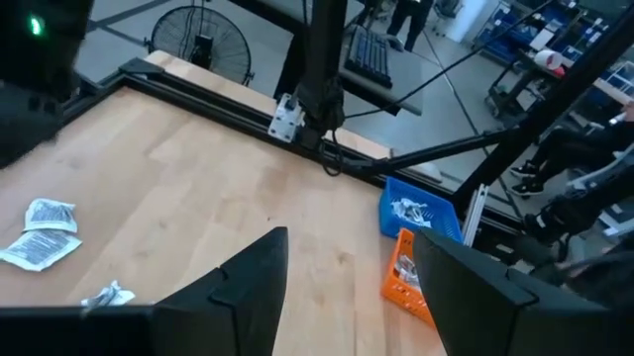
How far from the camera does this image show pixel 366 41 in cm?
114.4

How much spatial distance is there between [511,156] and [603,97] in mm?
3942

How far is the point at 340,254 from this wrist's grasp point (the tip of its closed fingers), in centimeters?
41.5

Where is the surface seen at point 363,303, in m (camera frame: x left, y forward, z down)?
(-0.063, 0.462, 0.176)

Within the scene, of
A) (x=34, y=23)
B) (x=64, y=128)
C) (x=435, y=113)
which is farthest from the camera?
(x=435, y=113)

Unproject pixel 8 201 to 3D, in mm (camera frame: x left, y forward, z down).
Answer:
(359, 367, 23)

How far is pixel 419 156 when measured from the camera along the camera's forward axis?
0.64 m

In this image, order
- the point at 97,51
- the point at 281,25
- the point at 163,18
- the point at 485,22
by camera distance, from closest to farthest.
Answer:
the point at 281,25 < the point at 163,18 < the point at 97,51 < the point at 485,22

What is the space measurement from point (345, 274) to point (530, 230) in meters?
0.55

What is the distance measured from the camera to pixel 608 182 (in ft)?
2.12

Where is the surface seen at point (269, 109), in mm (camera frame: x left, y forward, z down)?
(113, 733, -164)

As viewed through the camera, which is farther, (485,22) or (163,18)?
(485,22)

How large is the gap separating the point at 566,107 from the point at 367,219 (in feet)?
1.27

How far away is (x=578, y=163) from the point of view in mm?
2640

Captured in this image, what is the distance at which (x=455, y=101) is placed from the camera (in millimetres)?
4244

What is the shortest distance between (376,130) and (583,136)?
5.486ft

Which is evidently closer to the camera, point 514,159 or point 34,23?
point 34,23

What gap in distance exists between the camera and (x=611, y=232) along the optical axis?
6.746 ft

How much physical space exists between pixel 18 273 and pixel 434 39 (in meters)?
6.26

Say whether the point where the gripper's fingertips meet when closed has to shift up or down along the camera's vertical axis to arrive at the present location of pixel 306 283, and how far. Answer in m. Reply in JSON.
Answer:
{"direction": "down", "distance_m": 0.125}

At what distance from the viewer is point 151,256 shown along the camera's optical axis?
1.272 ft

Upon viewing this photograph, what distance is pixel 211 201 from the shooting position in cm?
48.6

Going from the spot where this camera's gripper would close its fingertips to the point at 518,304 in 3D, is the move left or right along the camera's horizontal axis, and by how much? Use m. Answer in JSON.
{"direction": "right", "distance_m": 0.026}

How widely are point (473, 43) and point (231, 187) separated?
19.900ft

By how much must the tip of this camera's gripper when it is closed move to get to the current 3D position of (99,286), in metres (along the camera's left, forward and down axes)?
(0.247, 0.232, 0.094)

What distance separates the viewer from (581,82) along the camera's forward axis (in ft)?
1.68

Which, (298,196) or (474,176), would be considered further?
(474,176)
